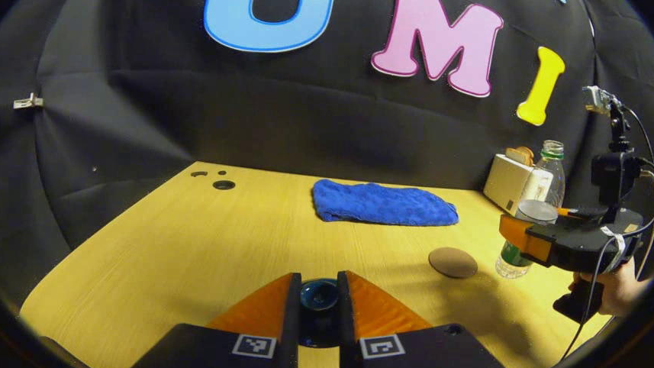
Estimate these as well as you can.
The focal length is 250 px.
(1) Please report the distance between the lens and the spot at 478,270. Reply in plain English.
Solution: In camera coordinates, the spot at 478,270 has a depth of 13 inches.
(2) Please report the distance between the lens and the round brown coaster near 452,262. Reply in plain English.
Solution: In camera coordinates, the round brown coaster near 452,262 has a depth of 14 inches.
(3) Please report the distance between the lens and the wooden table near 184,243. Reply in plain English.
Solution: In camera coordinates, the wooden table near 184,243 has a depth of 12 inches.
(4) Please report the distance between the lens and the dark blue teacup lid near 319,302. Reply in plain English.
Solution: In camera coordinates, the dark blue teacup lid near 319,302 has a depth of 5 inches.
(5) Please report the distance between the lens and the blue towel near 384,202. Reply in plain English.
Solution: In camera coordinates, the blue towel near 384,202 has a depth of 21 inches.
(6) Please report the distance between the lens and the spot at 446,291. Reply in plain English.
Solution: In camera coordinates, the spot at 446,291 has a depth of 11 inches.
